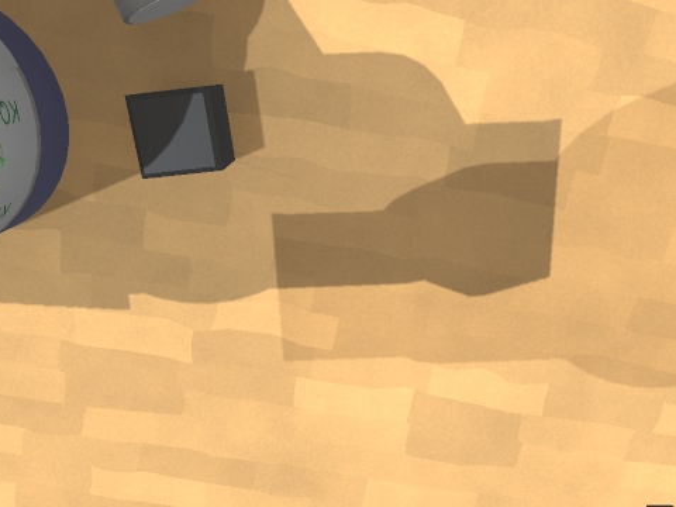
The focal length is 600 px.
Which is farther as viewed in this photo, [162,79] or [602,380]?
[602,380]

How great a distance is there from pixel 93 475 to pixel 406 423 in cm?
9.5

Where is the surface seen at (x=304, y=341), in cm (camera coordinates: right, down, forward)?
(-0.9, 2.5, 16.9)

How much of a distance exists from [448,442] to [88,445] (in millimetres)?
107

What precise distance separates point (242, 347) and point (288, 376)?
0.02 metres

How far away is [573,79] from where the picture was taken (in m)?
0.15

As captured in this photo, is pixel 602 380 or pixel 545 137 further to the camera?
pixel 602 380

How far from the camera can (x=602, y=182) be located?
0.15 metres

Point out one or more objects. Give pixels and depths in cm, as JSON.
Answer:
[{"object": "block", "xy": [180, 131], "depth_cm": 13.4}]

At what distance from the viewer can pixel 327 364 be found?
0.562 feet

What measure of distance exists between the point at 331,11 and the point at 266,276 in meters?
0.07

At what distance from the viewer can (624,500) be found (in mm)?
184

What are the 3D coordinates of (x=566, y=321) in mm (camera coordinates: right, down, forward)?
(64, 19, 167)

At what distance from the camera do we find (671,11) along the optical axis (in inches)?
5.62

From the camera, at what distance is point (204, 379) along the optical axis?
173 mm

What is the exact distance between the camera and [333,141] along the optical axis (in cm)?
15.3

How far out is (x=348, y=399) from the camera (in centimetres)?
17.5
